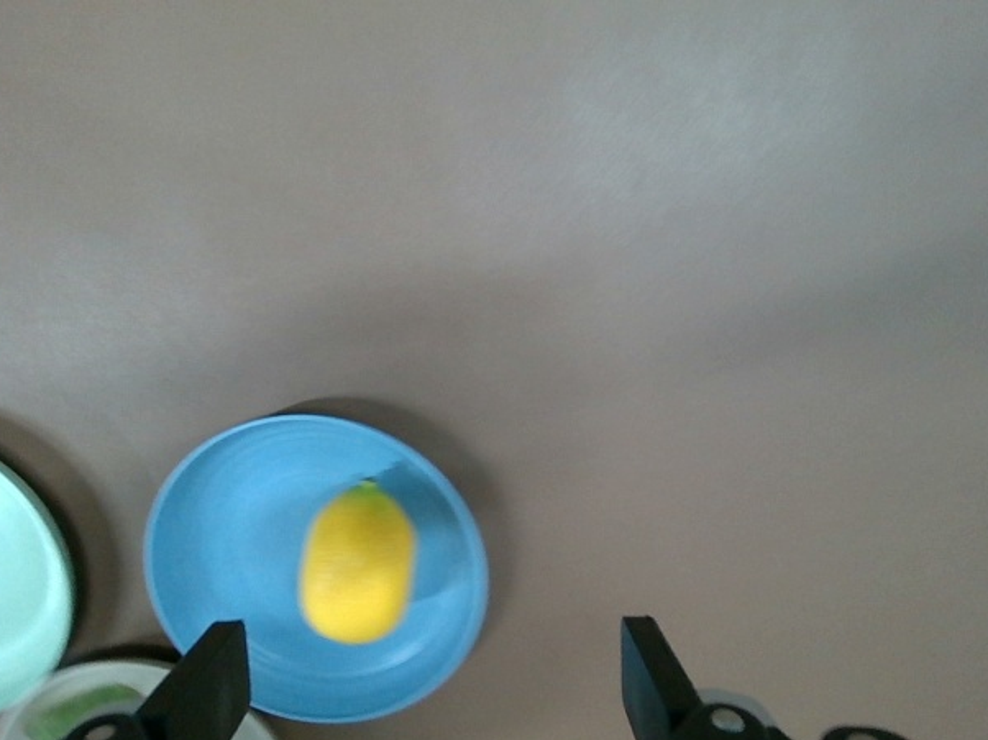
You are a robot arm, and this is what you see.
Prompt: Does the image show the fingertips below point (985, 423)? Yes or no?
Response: yes

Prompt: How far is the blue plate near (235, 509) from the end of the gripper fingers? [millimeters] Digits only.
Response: 263

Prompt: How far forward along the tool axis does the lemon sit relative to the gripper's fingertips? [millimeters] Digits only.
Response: 161

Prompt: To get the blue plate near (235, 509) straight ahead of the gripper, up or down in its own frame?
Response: down

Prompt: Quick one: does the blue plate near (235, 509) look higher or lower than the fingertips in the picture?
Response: higher

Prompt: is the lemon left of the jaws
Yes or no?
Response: yes

